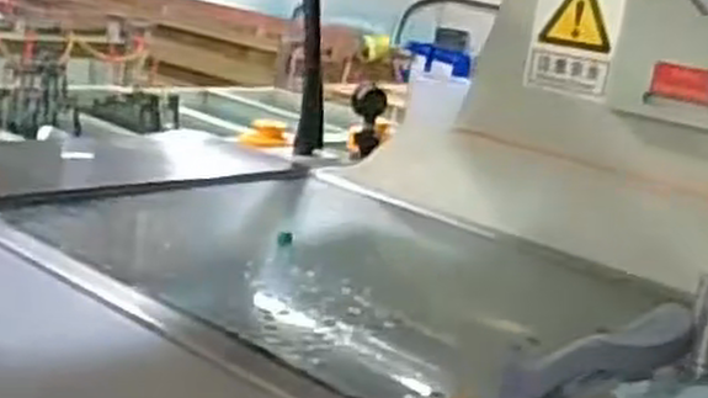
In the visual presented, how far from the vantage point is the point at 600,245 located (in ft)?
5.08

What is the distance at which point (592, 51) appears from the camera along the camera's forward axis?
1.51 metres

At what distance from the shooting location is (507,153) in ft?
5.38

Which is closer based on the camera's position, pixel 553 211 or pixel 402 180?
pixel 553 211

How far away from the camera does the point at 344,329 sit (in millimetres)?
1094

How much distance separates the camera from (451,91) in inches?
71.49

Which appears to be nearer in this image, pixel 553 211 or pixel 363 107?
pixel 553 211

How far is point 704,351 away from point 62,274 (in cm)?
74.5

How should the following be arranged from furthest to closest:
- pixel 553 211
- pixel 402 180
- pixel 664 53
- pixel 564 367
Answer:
1. pixel 402 180
2. pixel 553 211
3. pixel 664 53
4. pixel 564 367

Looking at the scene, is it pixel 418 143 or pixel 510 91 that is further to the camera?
pixel 418 143

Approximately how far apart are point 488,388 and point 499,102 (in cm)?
72.6

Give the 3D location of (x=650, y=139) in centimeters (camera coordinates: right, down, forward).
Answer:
(44.2, -8.8, 144.5)

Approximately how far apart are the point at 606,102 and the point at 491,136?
0.23 metres

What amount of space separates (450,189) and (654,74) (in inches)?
17.32

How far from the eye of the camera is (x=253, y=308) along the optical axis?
43.60 inches

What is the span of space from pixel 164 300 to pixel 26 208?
37.1 centimetres

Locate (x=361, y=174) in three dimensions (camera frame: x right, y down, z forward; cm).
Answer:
(1.5, -4.9, 194.6)

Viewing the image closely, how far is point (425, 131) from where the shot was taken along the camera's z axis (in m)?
1.84

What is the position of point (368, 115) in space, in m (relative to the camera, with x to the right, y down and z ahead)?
(0.033, -0.185, 2.148)

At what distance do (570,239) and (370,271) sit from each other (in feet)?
1.40

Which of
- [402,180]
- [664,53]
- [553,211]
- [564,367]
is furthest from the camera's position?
[402,180]

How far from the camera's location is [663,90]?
141.5 centimetres

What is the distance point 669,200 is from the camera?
143.7 centimetres
